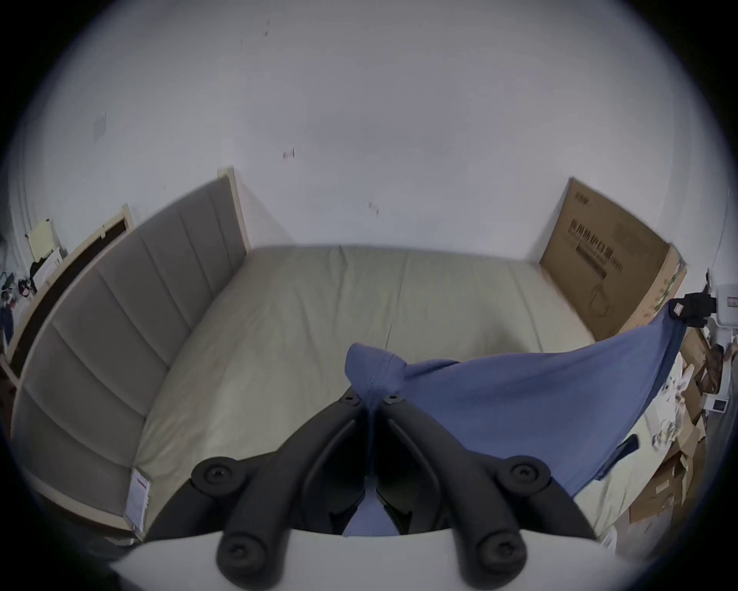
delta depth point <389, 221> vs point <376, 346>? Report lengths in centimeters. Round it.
32 cm
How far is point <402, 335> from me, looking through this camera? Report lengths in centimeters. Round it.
57 cm
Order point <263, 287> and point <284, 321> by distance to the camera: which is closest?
point <284, 321>
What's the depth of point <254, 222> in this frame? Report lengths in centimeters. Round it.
86 cm
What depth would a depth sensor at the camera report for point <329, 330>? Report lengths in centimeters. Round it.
58 cm
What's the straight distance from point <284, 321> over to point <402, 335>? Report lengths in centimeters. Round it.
33 cm
